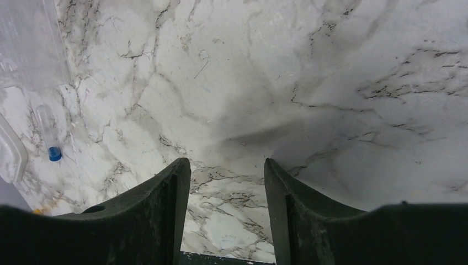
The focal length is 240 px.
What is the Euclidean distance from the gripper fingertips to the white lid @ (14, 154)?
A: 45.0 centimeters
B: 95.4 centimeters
A
